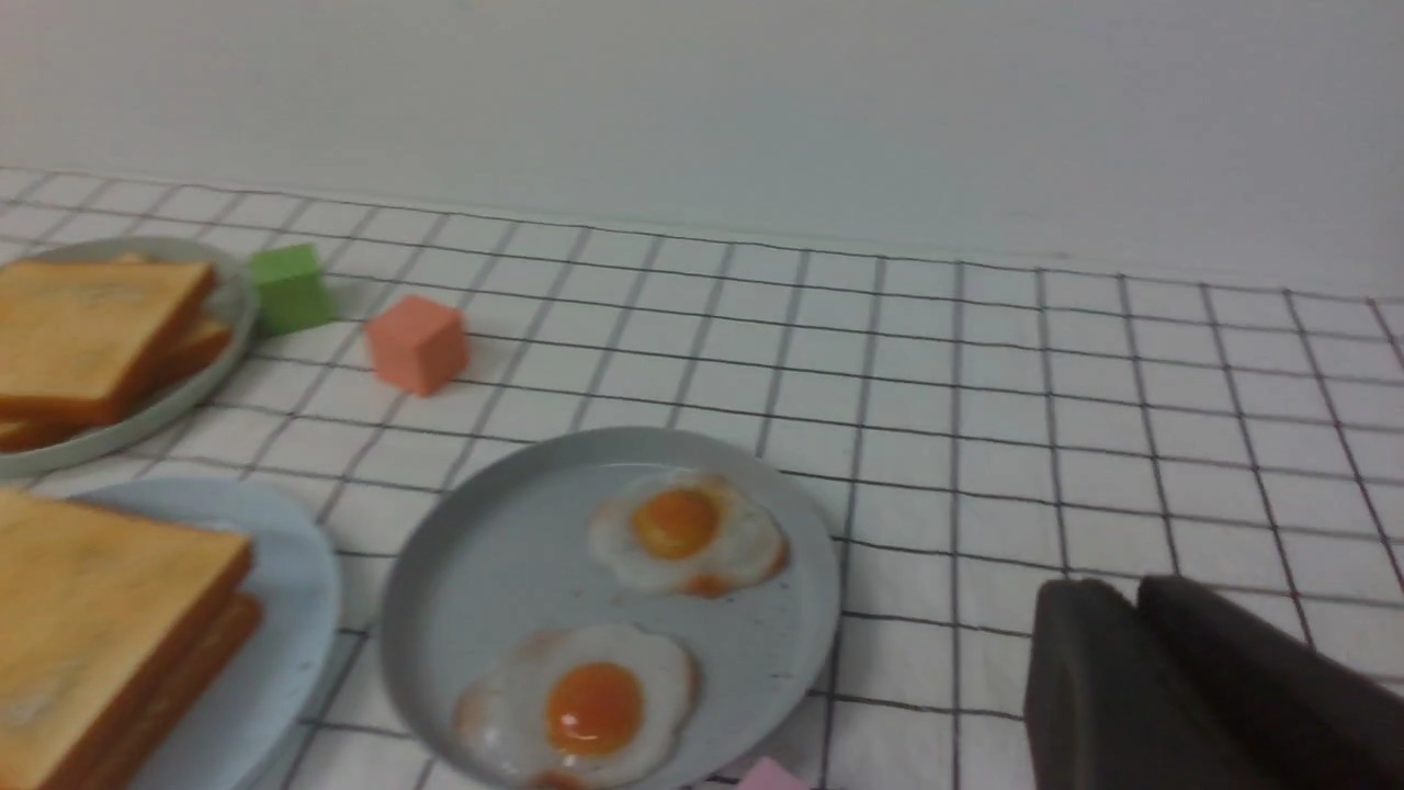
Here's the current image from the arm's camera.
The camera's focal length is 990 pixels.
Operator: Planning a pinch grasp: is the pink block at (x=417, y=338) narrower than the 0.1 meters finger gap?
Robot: yes
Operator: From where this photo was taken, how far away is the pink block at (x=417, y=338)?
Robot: 0.518 meters
